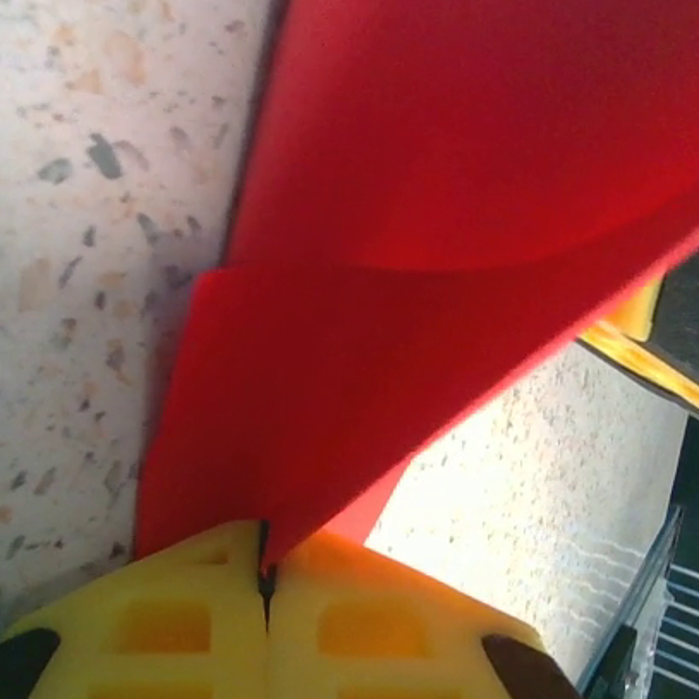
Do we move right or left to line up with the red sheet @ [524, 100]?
Right.
